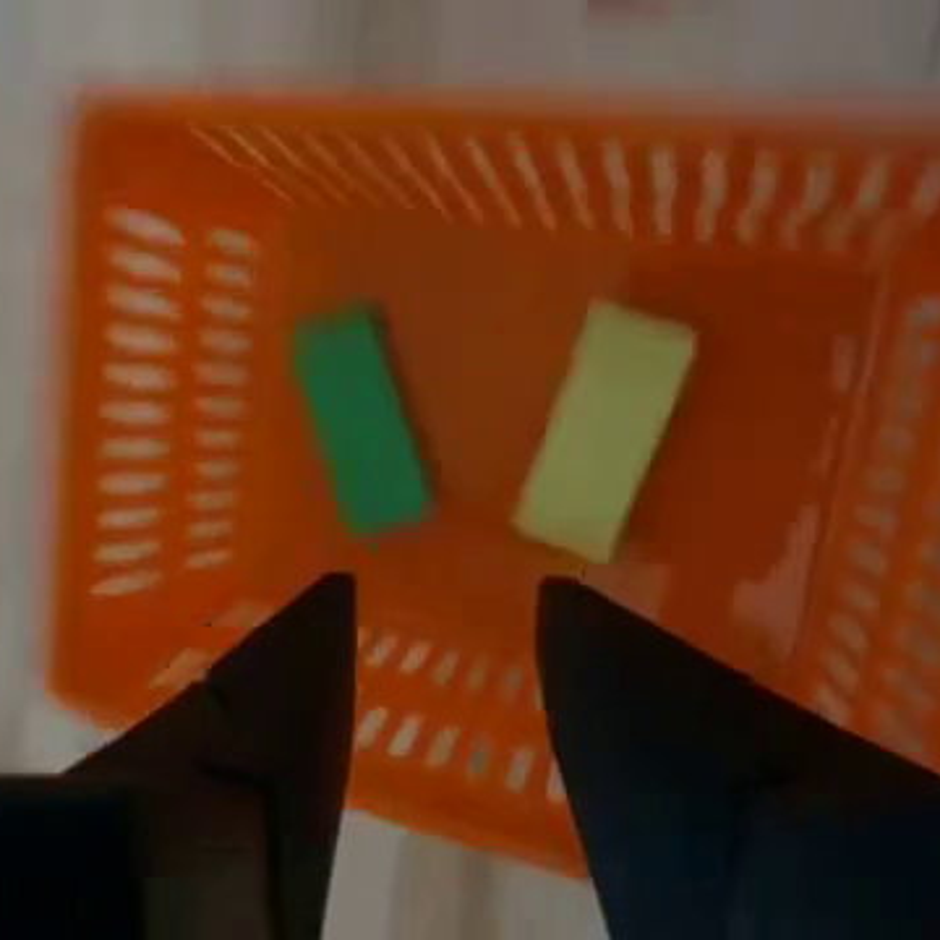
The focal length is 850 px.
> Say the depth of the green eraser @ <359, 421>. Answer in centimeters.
17.9
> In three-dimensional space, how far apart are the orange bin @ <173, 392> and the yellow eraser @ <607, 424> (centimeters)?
8.7
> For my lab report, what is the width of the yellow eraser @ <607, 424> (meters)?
0.022
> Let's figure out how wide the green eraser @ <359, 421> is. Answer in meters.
0.021
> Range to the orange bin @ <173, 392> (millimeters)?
173
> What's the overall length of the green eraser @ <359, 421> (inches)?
1.8
